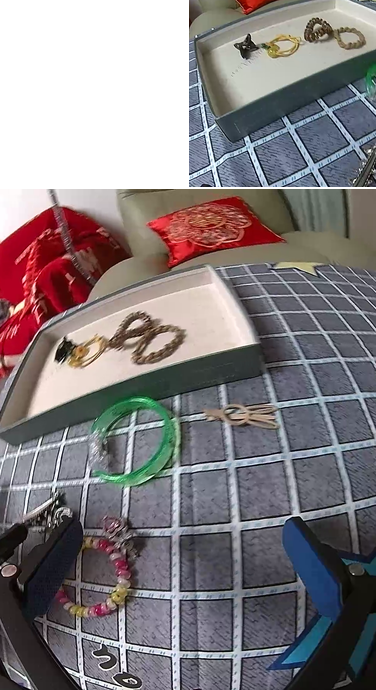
[INFO] distance from the checked tablecloth @ (279, 167) to the tray @ (292, 97): 2.4 in
[INFO] the spot at pixel (193, 103) depth: 8.4 in
[INFO] the tray @ (292, 97) or the dark clip @ (245, 46) in front: The tray
[INFO] distance camera to the silver hair clip @ (362, 179): 4.6 in
[INFO] distance from camera to the checked tablecloth @ (279, 167): 5.5 in
[INFO] depth reading for the spot at pixel (364, 24): 11.9 in
[INFO] the spot at pixel (286, 48) z distance from camera: 10.2 in
[INFO] distance camera to the spot at pixel (201, 14): 29.1 in
